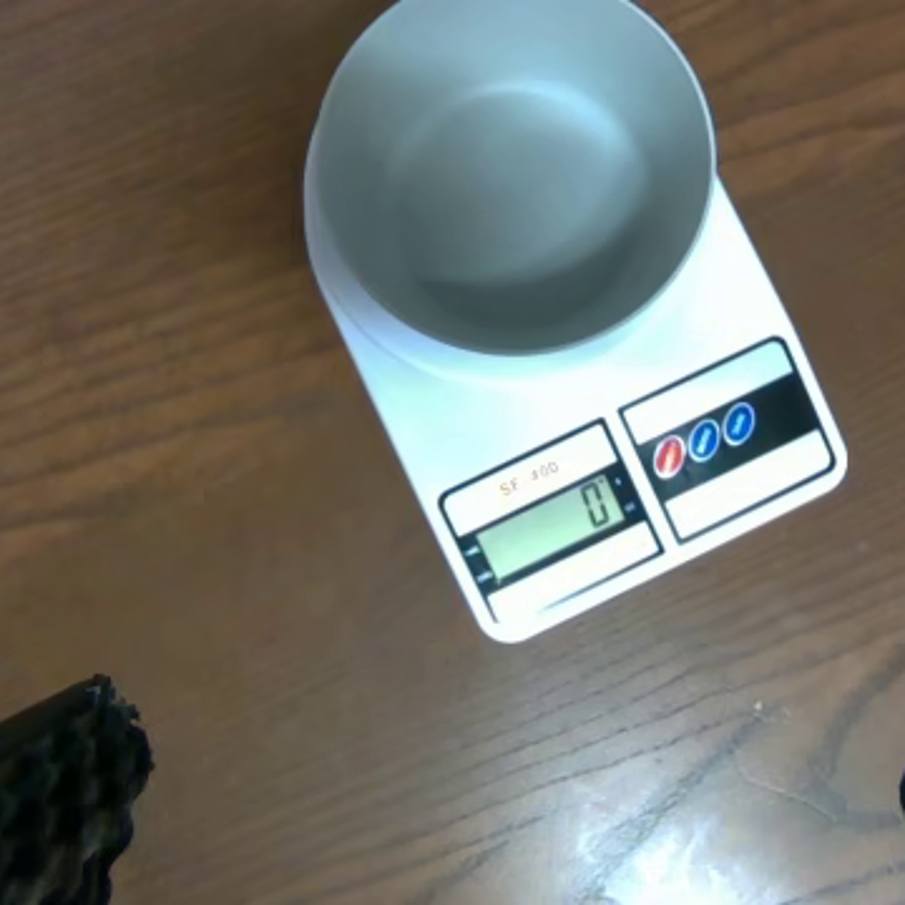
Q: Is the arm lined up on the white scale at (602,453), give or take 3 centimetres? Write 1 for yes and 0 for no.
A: 0
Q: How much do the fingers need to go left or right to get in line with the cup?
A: 0.5 centimetres left
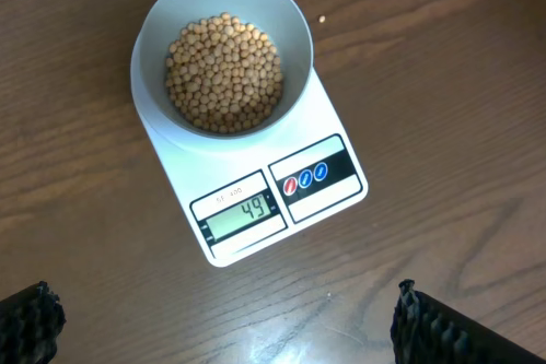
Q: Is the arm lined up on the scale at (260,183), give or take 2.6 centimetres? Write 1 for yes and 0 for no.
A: 0
